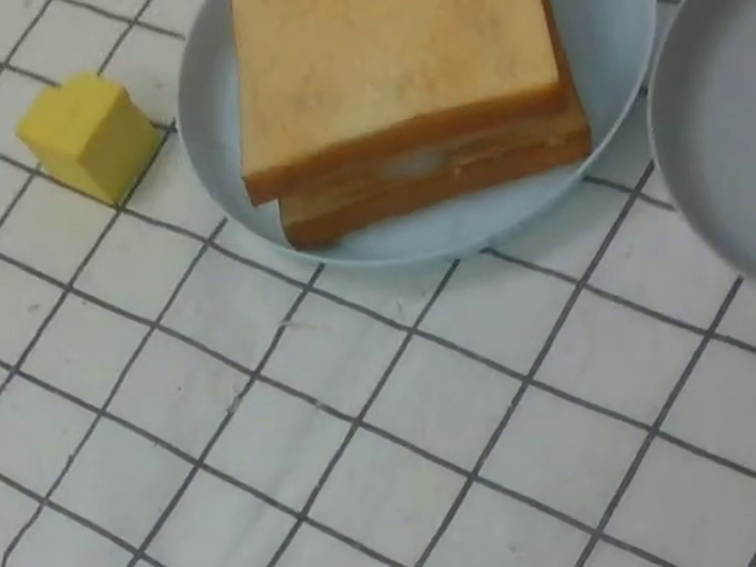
### Approaching the sandwich to sweep it over to the yellow cube at pixel 87,131: come at it from the left or right, in camera terms?
right

### Is the sandwich the wrong answer to 'which is more to the right in this image, the sandwich or the yellow cube at pixel 87,131?'
no

